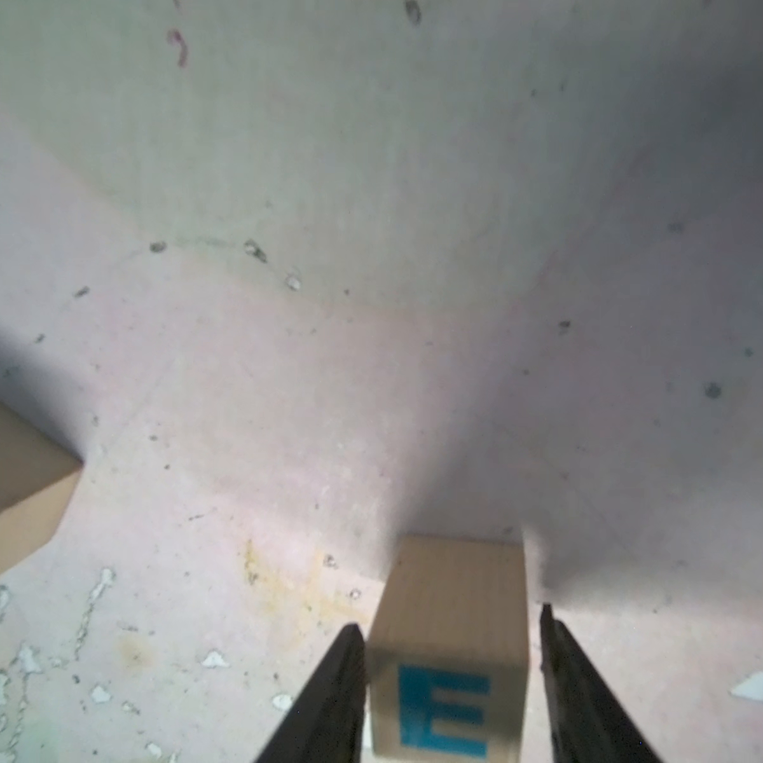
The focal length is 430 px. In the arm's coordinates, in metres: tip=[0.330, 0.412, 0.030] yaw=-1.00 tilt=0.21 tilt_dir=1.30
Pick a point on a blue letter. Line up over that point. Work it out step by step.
Blue letter: pixel (421, 708)
Going straight down, the gripper lands at: (443, 635)
Error right in the image ≈ -0.001 m
Error up in the image ≈ 0.003 m
Image right, in the arm's axes = (cos(yaw), sin(yaw)) = (cos(-1.00), sin(-1.00)) = (0.540, -0.841)
Image up, in the arm's axes = (-sin(yaw), cos(yaw)) = (0.841, 0.540)
Move = error right · image right + error up · image up = -0.001 · (0.540, -0.841) + 0.003 · (0.841, 0.540) = (0.002, 0.002) m
New position = tip + move = (0.330, 0.412) + (0.002, 0.002) = (0.332, 0.414) m
Length of the move = √(0.002² + 0.002²) = 0.003 m
Lined up before the move (within 0.02 m)? 0.003 < 0.02, so yes
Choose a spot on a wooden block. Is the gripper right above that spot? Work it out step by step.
Wooden block: pixel (447, 650)
Going straight down, the gripper lands at: (443, 635)
Error right in the image ≈ 0.003 m
Error up in the image ≈ 0.014 m (as if seen from straight overhead; perspective puts the point's pixel below the landing spot)
Image right, in the arm's axes = (cos(yaw), sin(yaw)) = (cos(-1.00), sin(-1.00)) = (0.540, -0.841)
Image up, in the arm's axes = (-sin(yaw), cos(yaw)) = (0.841, 0.540)
Move = error right · image right + error up · image up = 0.003 · (0.540, -0.841) + 0.014 · (0.841, 0.540) = (0.013, 0.005) m
New position = tip + move = (0.330, 0.412) + (0.013, 0.005) = (0.343, 0.417) m
Length of the move = √(0.013² + 0.005²) = 0.014 m
Lined up (within 0.02 m)? 0.014 < 0.02, so yes
